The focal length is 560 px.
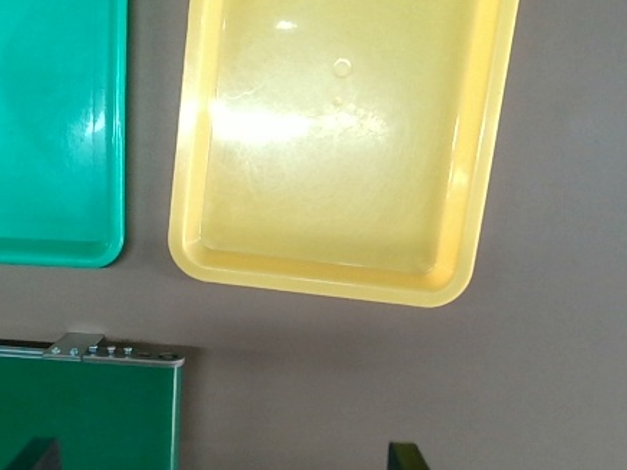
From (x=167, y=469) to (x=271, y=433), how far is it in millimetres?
110

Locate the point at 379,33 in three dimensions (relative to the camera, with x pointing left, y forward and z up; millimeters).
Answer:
(-56, 489, 173)

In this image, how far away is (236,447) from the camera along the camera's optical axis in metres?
0.524

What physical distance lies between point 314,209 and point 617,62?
292 mm

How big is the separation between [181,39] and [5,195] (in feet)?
0.698

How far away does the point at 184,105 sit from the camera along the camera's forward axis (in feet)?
1.504

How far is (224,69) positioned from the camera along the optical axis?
1.585ft

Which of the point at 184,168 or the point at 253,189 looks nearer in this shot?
the point at 184,168

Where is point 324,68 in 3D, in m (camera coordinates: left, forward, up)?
(-0.009, 0.489, 0.145)

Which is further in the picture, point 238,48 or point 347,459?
point 347,459

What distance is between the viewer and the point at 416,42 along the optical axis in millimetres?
492

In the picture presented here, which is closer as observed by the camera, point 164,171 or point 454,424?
point 164,171

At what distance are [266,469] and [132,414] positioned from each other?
155 mm

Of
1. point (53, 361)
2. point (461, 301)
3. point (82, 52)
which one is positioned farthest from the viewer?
point (461, 301)

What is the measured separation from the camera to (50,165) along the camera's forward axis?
48.3 cm

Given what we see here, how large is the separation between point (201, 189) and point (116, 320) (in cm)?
14.7

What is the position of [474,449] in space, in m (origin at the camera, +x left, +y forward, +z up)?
(-0.154, 0.541, -0.207)

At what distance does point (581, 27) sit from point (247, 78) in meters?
0.292

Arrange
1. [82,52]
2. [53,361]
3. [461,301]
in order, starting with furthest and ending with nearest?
[461,301] → [82,52] → [53,361]

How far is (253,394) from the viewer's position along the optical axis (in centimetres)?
52.0

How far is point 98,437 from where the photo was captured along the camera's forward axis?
44.3cm

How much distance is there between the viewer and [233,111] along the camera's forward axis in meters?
0.487

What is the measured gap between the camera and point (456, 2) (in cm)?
49.1
